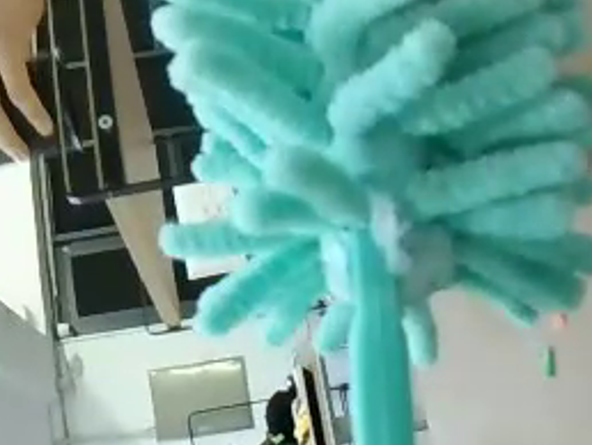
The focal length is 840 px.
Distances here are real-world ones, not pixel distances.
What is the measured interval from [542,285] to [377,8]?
2.09 inches

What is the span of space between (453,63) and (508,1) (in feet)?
0.045

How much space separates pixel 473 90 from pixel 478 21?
0.012m

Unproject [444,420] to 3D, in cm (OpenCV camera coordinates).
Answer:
(20.7, 27.3, 112.6)

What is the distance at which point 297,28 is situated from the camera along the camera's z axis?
0.138 meters

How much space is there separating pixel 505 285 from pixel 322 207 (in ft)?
0.113

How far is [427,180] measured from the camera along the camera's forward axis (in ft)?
0.421

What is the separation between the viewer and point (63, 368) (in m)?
5.096

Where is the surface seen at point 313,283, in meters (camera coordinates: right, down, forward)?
(0.003, 0.010, 0.141)

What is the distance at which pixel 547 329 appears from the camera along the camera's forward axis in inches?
28.99

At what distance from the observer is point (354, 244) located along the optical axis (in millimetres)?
129

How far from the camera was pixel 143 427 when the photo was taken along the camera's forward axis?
16.451ft

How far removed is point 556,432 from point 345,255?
26.65 inches

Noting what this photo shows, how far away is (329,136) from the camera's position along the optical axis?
0.130 meters

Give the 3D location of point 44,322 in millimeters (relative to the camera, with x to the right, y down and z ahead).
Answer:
(-1591, 607, 5093)

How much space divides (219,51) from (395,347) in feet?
0.182

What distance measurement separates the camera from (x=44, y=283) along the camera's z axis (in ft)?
16.590

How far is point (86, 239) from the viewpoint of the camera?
17.228 ft
